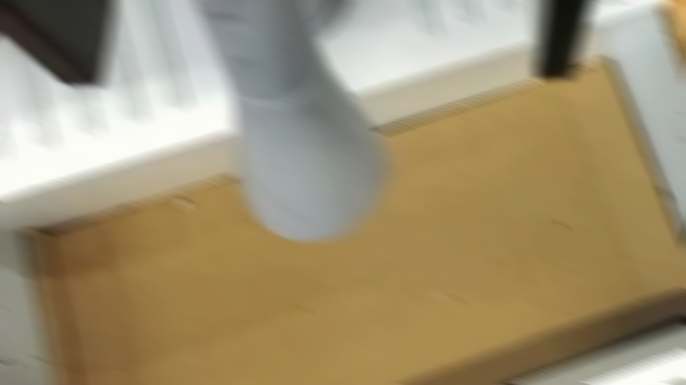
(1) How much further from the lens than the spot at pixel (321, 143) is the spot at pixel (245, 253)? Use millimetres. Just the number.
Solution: 281
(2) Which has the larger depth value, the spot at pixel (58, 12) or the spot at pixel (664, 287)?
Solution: spot at pixel (664, 287)
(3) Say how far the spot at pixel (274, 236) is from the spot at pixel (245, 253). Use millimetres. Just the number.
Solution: 17
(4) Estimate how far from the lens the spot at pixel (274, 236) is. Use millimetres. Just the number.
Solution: 448
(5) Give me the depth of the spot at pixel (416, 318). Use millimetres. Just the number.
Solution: 435
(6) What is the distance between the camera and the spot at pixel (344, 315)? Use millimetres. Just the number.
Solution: 438
